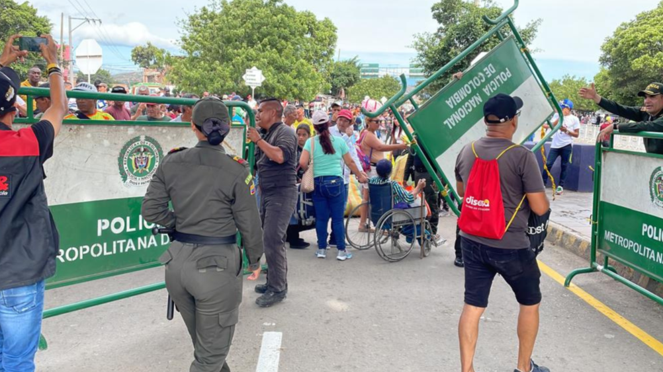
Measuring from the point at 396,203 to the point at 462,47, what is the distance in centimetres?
1664

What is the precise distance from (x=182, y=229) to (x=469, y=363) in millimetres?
1903

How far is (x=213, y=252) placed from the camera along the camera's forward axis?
2858 mm

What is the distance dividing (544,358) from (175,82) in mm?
34448

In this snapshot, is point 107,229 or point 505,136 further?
point 107,229

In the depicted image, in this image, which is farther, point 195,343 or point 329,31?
point 329,31

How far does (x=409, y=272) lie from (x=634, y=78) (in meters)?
38.6

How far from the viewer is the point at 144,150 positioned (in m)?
4.12

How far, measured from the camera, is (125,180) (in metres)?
4.05

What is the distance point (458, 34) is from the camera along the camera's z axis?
21405 mm

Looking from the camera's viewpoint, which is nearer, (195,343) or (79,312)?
(195,343)

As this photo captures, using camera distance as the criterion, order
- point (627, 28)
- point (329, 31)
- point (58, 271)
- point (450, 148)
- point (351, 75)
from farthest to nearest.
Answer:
point (351, 75) → point (329, 31) → point (627, 28) → point (450, 148) → point (58, 271)

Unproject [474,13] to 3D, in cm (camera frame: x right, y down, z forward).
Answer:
(557, -675, 2111)

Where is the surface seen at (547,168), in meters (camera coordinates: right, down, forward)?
(4.56, -0.36, 11.42)

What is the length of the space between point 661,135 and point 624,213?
797mm

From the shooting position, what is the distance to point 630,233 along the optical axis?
4673 mm

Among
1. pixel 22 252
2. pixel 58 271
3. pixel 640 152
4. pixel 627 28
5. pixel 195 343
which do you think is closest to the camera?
pixel 22 252

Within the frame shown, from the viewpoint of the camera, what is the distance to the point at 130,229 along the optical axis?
163 inches

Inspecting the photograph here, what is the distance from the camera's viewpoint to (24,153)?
2396 millimetres

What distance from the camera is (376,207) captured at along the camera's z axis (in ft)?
21.4

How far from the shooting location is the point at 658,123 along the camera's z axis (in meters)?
4.82

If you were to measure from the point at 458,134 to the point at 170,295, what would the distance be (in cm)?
350

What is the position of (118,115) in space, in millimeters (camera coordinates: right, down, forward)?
(-2942, -976, 7428)
